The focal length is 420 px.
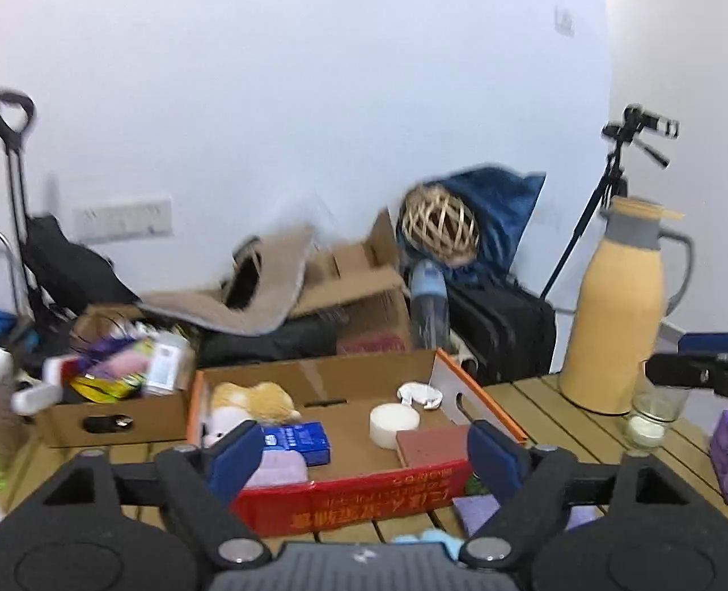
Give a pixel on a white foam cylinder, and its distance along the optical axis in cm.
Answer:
(393,425), 46.1 cm

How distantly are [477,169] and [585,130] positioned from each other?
553mm

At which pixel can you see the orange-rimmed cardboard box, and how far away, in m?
[358,504], 0.339 m

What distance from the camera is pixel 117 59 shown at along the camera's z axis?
76.7 centimetres

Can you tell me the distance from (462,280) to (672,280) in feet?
2.979

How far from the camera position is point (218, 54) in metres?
0.843

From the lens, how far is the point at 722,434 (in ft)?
1.270

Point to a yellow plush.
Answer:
(255,399)

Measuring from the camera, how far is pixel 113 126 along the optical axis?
2.685 ft

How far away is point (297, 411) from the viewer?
538mm

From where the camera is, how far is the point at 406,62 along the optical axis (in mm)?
978

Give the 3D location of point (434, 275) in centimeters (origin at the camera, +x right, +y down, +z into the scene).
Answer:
(13.0, -3.9, 78.3)

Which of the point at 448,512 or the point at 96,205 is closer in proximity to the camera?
the point at 448,512

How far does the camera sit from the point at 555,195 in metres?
1.222

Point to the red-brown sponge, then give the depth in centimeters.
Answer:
(432, 445), 42.6 centimeters

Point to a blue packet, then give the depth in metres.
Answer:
(296, 439), 0.438 metres

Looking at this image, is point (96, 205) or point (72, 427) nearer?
point (72, 427)

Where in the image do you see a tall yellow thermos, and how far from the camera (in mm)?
(621, 308), 490 mm

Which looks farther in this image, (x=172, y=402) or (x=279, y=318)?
(x=279, y=318)

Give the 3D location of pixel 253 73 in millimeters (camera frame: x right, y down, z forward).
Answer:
(-262, -532, 884)

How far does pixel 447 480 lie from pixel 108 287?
0.723 metres

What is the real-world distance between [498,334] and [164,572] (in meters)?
0.634

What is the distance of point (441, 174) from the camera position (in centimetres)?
109.3
